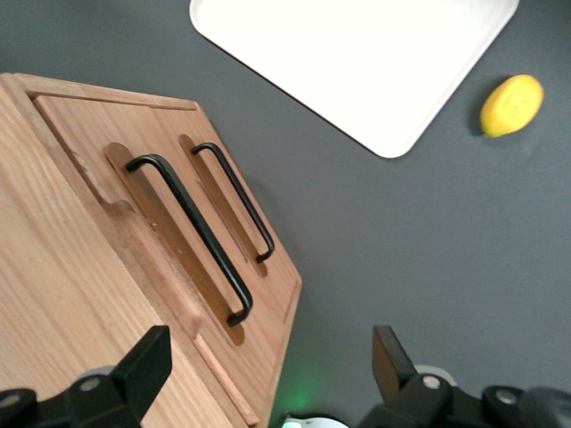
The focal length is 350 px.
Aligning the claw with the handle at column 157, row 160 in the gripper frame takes 97mm to the left and 80mm up.
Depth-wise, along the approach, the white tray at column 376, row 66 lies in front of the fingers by 358mm.
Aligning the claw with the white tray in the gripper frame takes 129mm to the right and 218mm up.
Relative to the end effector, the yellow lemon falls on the right.
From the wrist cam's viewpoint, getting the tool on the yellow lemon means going up.
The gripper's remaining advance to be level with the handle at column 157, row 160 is 132mm.
